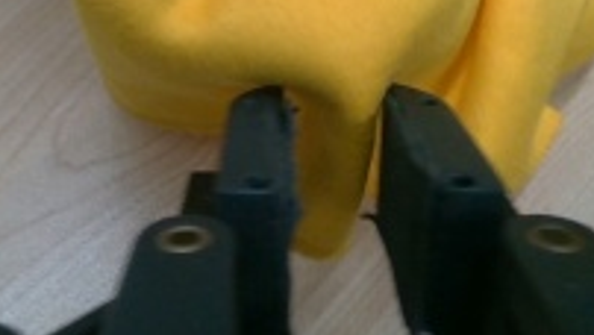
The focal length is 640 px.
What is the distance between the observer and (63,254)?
0.137 m

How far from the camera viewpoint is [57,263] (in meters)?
0.136

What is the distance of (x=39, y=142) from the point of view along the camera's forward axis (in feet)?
0.471

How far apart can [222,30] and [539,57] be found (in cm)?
6.0

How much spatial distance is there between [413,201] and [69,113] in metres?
0.095

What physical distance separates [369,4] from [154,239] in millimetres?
45

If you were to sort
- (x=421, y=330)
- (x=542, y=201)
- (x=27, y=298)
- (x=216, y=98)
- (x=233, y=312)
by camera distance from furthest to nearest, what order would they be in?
1. (x=542, y=201)
2. (x=27, y=298)
3. (x=216, y=98)
4. (x=421, y=330)
5. (x=233, y=312)

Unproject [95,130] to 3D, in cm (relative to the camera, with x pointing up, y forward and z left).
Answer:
(0.9, 14.7, 4.7)

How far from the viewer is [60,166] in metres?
0.143

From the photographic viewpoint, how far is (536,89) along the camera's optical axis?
118 mm

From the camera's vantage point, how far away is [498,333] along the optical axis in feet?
0.249

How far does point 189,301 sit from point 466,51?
0.077 m

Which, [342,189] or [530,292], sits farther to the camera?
[342,189]

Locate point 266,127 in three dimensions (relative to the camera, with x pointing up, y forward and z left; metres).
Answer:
(0.006, 0.087, 0.004)

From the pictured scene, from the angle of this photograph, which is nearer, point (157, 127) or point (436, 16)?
point (436, 16)

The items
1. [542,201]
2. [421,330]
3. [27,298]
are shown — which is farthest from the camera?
[542,201]

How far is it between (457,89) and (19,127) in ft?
0.319

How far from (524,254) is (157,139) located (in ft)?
0.325

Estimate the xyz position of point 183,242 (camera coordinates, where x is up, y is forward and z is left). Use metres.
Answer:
(-0.008, 0.071, 0.013)

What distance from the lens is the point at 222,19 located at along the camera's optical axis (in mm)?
89

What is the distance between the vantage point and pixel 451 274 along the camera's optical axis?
0.080 meters

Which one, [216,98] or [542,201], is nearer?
[216,98]

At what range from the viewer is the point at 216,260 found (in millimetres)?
67
